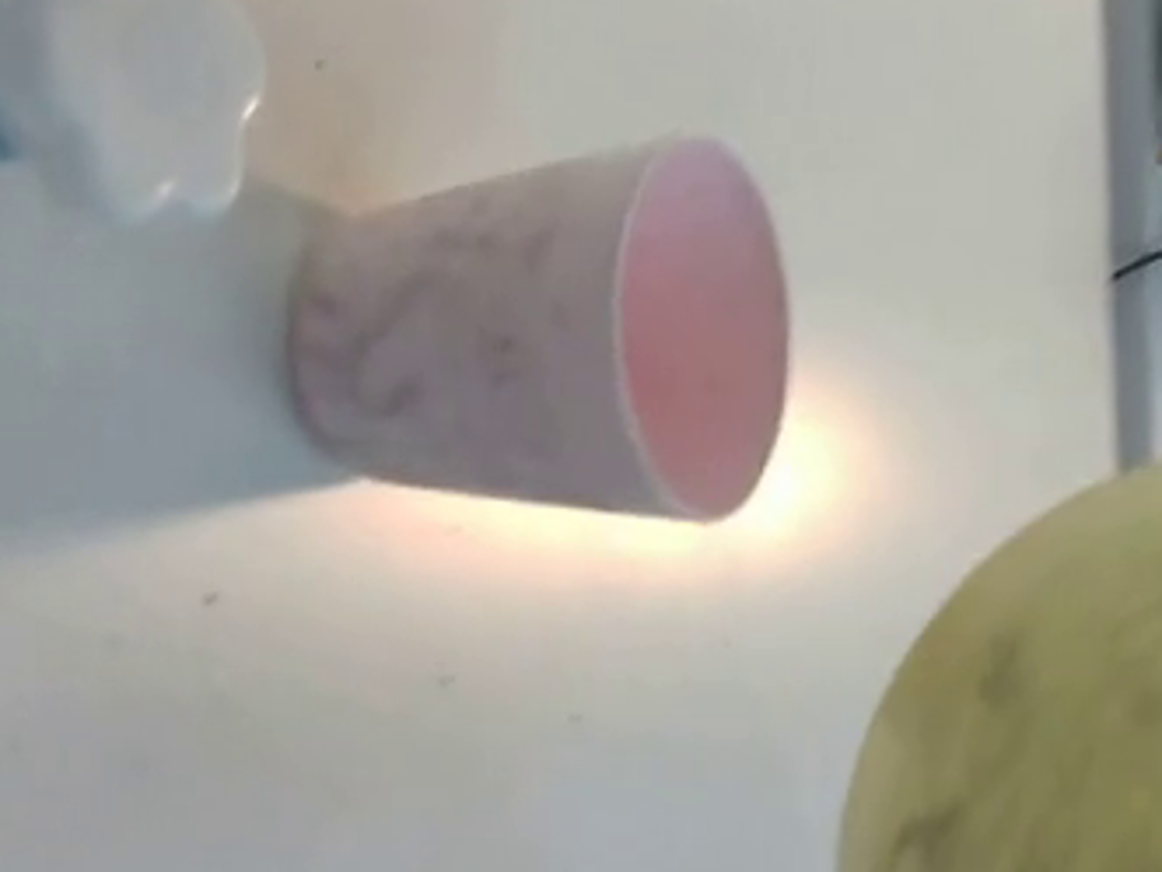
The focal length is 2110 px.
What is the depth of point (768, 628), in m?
0.609
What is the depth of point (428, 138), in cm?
46.9
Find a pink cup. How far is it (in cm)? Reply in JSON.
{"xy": [551, 337], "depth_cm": 38.6}
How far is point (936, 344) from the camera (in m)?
0.731
